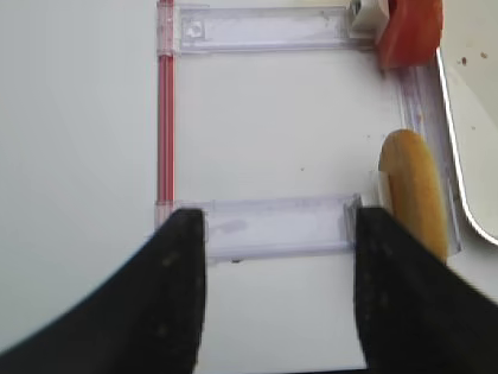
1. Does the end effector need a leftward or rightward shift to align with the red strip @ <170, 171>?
Easy: left.
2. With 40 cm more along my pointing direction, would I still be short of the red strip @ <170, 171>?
no
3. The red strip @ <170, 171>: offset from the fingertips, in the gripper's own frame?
It's 6.8 cm left, 10.0 cm down and 23.3 cm forward in the gripper's frame.
